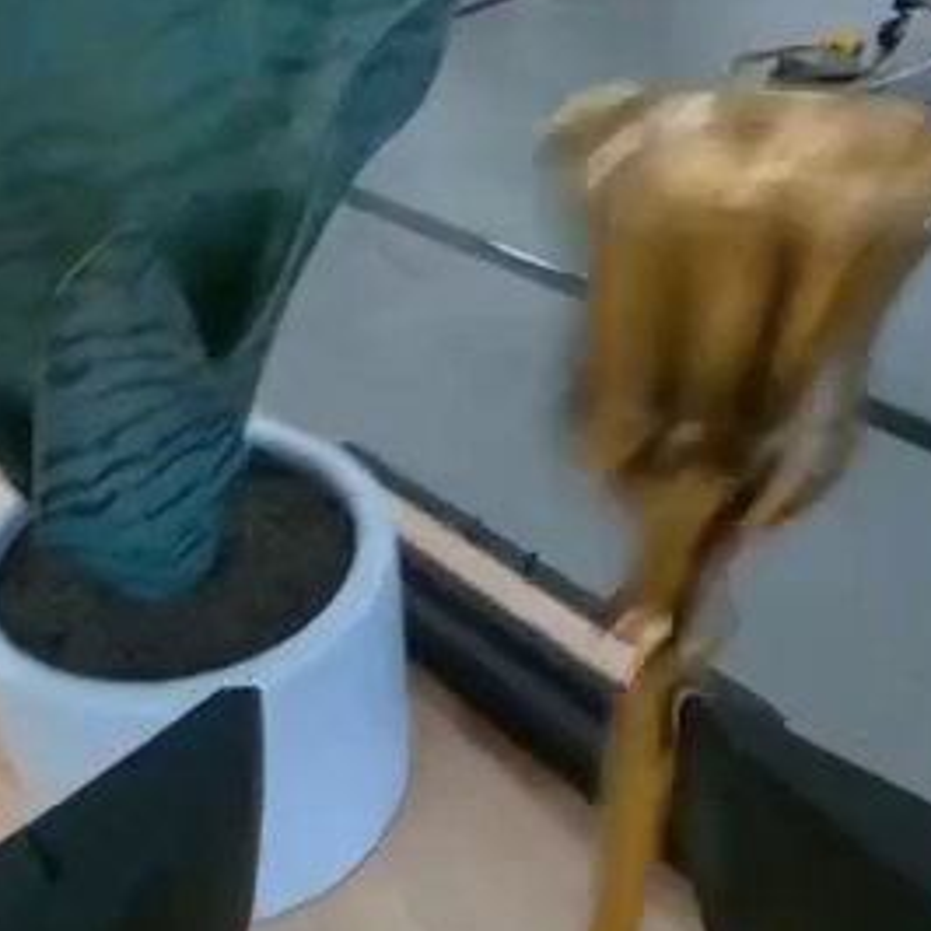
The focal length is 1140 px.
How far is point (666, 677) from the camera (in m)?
0.10
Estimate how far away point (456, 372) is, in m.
2.12
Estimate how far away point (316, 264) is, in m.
2.53
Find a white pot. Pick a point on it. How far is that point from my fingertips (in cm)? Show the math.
Where the fingertips would meet: at (476, 739), depth ~ 10.9 cm
White pot: at (71, 719), depth ~ 21.8 cm
Ahead = object depth - fingertip depth = 21.8 - 10.9 = 10.9 cm
Right of the fingertips ~ -6.7 cm
Down from the fingertips ~ 1.5 cm
Straight-line distance = sqrt(ahead**2 + right**2 + down**2) = sqrt(10.9**2 + (-6.7)**2 + 1.5**2) = 12.9 cm
